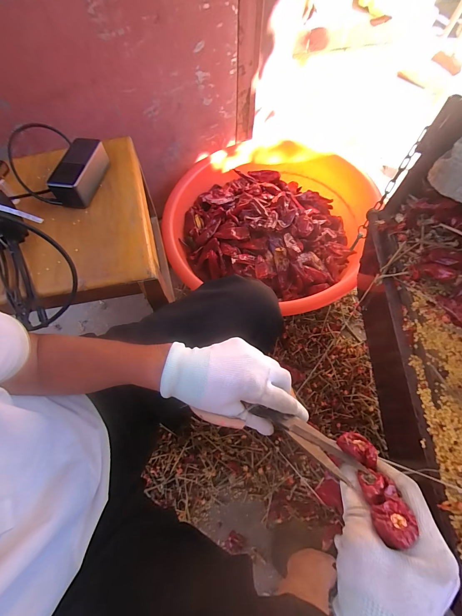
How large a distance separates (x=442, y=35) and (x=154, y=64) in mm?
1407

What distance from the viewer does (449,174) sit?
322 millimetres

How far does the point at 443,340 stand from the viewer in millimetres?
359

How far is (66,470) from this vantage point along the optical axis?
0.323 m

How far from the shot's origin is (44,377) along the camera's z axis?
33.2 cm

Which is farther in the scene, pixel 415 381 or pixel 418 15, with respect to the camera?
pixel 418 15

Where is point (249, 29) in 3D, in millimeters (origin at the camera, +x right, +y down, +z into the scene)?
(45, -675, 672)

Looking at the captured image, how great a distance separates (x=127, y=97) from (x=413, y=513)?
34.74 inches

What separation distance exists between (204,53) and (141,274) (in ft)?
1.962

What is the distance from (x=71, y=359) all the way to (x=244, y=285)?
0.237 metres

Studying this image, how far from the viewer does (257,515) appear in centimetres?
65.7

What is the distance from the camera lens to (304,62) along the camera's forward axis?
1.050 m

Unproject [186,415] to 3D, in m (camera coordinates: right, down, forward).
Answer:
(-0.114, 0.273, 0.708)

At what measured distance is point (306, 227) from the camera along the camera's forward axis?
698mm

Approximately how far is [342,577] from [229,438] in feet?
1.598

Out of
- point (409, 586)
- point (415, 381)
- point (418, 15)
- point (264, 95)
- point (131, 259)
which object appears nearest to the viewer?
point (409, 586)

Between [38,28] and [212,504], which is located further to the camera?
[212,504]

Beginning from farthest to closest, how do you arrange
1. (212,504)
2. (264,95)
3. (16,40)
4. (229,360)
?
1. (264,95)
2. (212,504)
3. (16,40)
4. (229,360)

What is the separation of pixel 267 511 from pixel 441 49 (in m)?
1.994

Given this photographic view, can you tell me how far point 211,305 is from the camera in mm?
398

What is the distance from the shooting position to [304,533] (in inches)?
24.85

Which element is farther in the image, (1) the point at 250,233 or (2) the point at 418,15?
(2) the point at 418,15

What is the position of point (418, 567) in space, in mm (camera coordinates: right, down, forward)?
(124, 172, 184)
